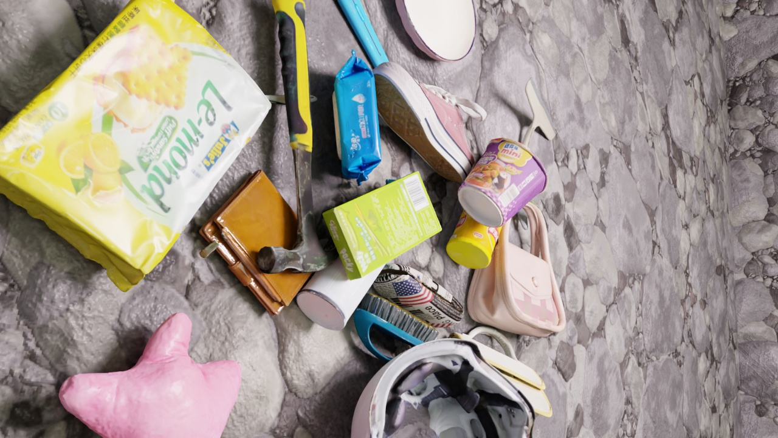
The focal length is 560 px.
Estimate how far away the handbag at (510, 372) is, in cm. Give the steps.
Opposite edges: (457, 332), (551, 416)
Actual span across the view ≈ 19.4 cm
Apparent span = √((551 − 457)² + (416 − 332)²) = 126 px
Depth = focal length × actual span ÷ apparent span = 560 × 19.4 ÷ 126 = 86.2 cm
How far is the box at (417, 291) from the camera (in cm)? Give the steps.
Opposite edges: (380, 272), (461, 319)
Actual span across the view ≈ 13.2 cm
Apparent span = √((461 − 380)² + (319 − 272)²) = 94 px
Depth = focal length × actual span ÷ apparent span = 560 × 13.2 ÷ 94 = 78.6 cm
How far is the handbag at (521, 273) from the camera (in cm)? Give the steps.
Opposite edges: (528, 202), (528, 335)
Actual span across the view ≈ 23.0 cm
Apparent span = 335 − 202 = 133 px
Depth = focal length × actual span ÷ apparent span = 560 × 23.0 ÷ 133 = 96.8 cm
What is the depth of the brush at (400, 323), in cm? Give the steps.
Opposite edges: (364, 295), (435, 338)
Actual span across the view ≈ 11.0 cm
Apparent span = √((435 − 364)² + (338 − 295)²) = 83 px
Depth = focal length × actual span ÷ apparent span = 560 × 11.0 ÷ 83 = 74.2 cm
